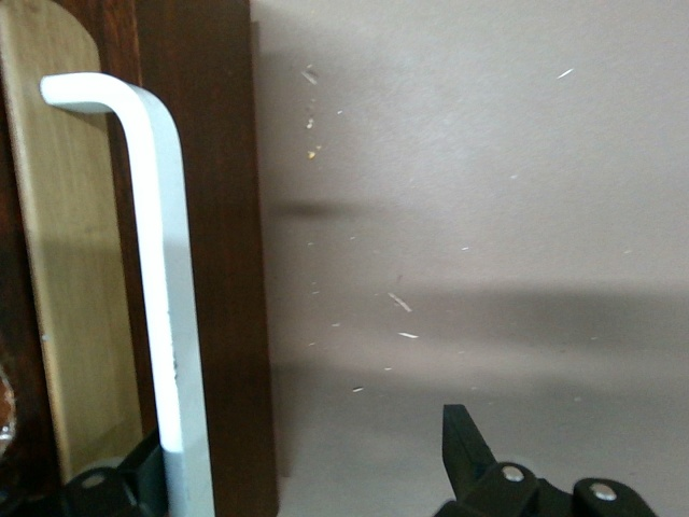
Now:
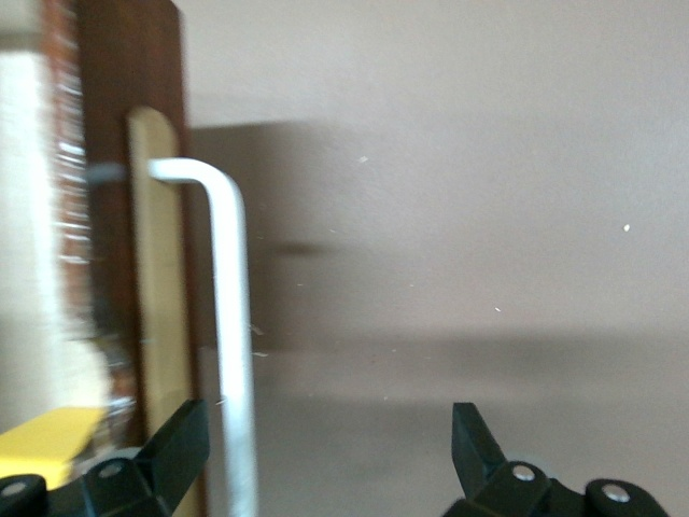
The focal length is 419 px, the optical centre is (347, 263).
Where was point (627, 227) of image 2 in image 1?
out of view
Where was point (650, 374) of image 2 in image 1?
out of view
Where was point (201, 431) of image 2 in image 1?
on the gripper
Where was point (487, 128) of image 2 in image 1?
out of view
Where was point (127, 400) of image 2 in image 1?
moved
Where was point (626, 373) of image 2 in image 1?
out of view
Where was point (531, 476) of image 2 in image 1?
on the gripper
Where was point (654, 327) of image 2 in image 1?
out of view
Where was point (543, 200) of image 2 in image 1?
out of view
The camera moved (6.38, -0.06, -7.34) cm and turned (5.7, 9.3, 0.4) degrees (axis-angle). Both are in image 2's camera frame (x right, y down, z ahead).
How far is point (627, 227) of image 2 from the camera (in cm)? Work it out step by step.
Same point in image 1: out of view, so can't triangulate
Depth ≈ 28.2 cm
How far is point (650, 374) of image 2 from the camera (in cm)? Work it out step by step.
Same point in image 1: out of view, so can't triangulate
Depth ≈ 28.6 cm
